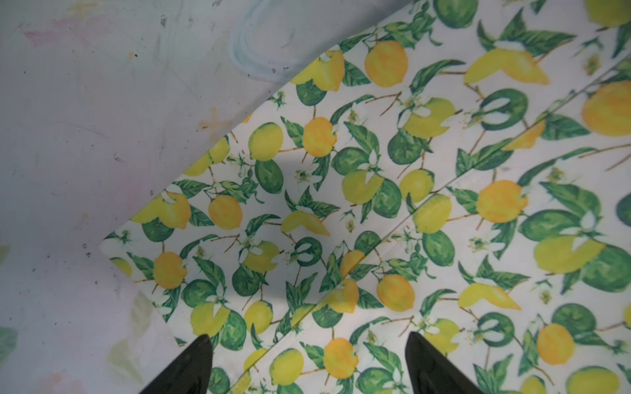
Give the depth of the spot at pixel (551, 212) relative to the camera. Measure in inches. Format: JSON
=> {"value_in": 5.5}
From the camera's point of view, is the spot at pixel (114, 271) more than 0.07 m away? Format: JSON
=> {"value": true}
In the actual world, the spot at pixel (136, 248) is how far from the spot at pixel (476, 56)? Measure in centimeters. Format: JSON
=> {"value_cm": 25.9}
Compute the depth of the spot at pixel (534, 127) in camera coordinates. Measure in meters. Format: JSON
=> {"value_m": 0.141}
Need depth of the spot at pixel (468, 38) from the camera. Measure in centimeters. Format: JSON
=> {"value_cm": 14.5}
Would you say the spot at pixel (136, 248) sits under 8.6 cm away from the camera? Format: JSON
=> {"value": false}
